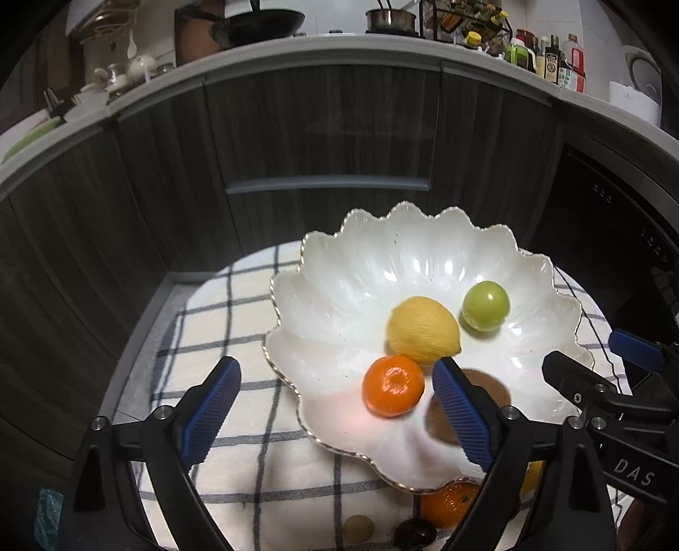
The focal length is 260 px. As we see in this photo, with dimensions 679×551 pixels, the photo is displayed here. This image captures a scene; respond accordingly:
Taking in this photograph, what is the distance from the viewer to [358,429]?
0.17 meters

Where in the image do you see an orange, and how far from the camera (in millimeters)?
[394,386], 171 millimeters

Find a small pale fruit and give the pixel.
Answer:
[359, 528]

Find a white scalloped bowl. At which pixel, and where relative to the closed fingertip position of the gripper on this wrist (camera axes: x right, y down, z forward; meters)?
[289, 382], offset (-0.030, 0.026, 0.027)

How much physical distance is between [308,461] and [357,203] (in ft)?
2.19

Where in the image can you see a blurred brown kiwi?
(493, 388)

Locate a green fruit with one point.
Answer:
(486, 305)

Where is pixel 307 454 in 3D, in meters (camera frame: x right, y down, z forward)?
(-0.023, 0.129, 0.172)

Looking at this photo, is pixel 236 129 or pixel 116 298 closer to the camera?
pixel 236 129

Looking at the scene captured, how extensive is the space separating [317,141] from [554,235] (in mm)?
746

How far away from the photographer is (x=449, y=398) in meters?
0.09

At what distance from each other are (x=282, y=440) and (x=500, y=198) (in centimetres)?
82.8

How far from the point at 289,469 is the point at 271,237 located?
743 millimetres

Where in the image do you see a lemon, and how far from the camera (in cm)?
(425, 331), 18.8 cm

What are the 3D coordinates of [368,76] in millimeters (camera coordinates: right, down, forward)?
(76, -500, 464)

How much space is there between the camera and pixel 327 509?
13.9cm

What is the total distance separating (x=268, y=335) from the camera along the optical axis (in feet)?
0.57

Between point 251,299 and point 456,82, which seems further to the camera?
point 456,82

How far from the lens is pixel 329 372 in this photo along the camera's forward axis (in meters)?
0.21

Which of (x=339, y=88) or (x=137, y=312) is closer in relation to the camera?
(x=339, y=88)

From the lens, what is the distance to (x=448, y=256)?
29.1 cm

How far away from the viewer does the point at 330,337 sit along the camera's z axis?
0.771ft

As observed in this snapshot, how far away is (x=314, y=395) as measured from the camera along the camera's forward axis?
17.0 centimetres
